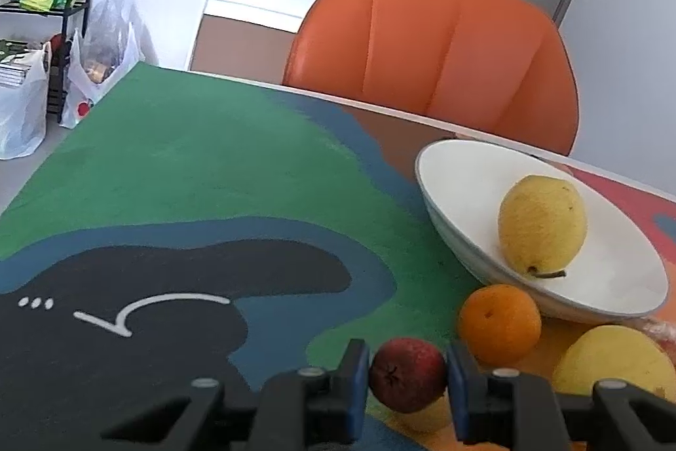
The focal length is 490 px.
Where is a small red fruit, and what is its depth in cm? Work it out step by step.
Pixel: (407, 373)
Edge pixels: (408, 337), (408, 413)
Apparent size = 413 - 337 = 76 px
True size: about 2.2 cm
Depth = focal length * true size / apparent size = 490 * 2.2 / 76 = 14.2 cm
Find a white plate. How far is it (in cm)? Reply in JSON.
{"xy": [618, 276], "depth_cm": 34.3}
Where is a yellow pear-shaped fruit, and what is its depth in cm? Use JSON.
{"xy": [541, 223], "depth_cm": 29.4}
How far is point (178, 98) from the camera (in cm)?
37.2
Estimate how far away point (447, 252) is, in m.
0.322
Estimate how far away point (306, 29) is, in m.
0.623
